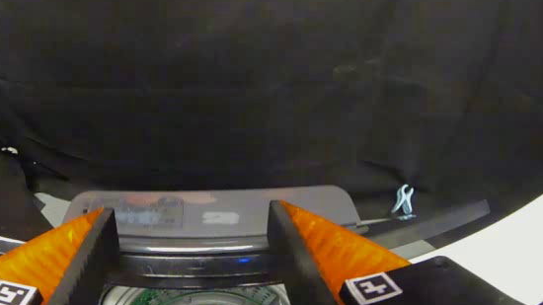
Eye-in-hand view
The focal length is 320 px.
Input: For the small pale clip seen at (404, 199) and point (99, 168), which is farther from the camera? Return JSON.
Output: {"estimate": "small pale clip seen at (404, 199)"}
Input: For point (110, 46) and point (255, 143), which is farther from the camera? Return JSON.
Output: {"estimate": "point (255, 143)"}
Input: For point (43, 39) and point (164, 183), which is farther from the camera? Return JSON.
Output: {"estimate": "point (164, 183)"}
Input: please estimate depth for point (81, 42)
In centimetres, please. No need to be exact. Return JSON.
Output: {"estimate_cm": 66}
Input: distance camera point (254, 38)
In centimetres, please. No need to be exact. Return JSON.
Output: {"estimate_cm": 71}
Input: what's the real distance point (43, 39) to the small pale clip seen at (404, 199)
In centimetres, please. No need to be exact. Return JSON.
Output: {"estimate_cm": 142}
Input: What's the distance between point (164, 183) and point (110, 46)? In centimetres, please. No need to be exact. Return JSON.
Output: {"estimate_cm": 63}
